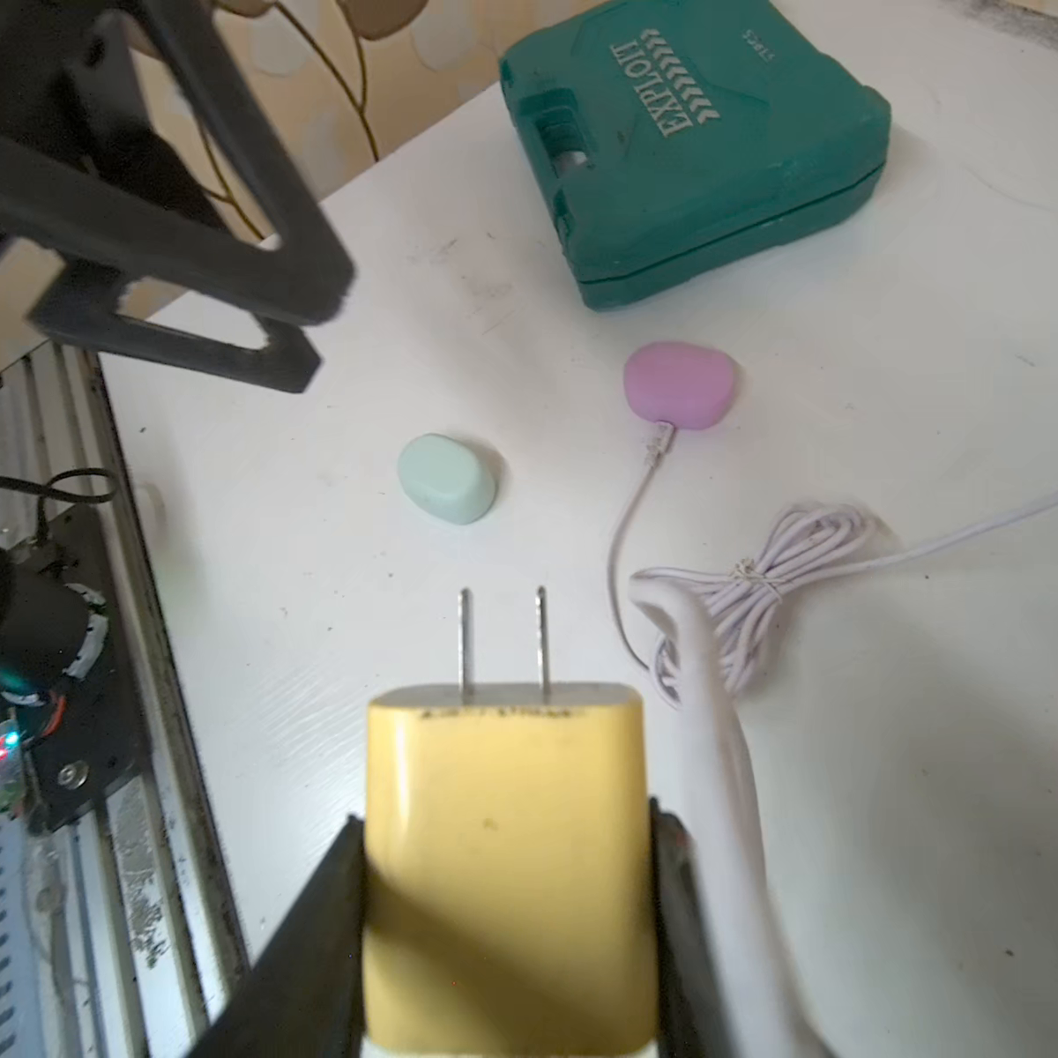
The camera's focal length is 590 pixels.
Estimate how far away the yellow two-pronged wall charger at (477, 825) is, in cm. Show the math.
Real span ≈ 4.2 cm
Edge pixels: (365, 825), (650, 825)
Span in pixels = 650 - 365 = 285 px
Distance = focal length × real span / span in pixels = 590 × 4.2 / 285 = 8.7 cm
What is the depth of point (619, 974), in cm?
8.1
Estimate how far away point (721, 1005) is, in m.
0.06
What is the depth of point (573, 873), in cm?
8.3
